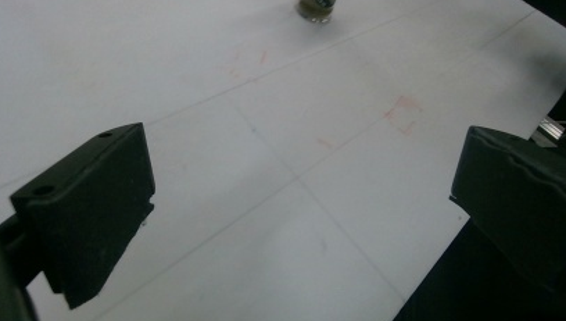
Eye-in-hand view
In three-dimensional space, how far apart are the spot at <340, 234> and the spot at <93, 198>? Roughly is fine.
Roughly 17 cm.
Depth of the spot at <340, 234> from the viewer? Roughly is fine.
Roughly 20 cm.
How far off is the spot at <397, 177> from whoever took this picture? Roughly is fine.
Roughly 24 cm.
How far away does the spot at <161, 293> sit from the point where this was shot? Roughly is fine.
Roughly 16 cm.
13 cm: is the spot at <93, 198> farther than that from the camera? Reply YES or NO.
NO.
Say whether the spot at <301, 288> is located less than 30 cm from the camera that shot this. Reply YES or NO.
YES.
